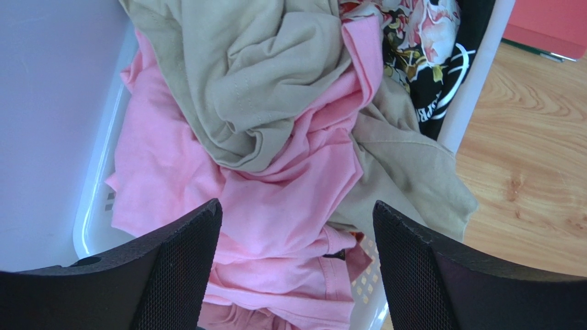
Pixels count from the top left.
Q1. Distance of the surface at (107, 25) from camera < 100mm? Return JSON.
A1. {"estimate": false}

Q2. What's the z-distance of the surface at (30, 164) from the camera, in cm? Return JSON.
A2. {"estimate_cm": 18.3}

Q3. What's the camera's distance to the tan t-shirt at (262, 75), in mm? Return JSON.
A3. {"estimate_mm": 185}

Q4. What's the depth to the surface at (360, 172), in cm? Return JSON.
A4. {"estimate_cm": 21.1}

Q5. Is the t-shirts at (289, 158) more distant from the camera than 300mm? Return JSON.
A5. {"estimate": false}

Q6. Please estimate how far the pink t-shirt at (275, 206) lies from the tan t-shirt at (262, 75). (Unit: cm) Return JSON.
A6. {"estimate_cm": 8.5}

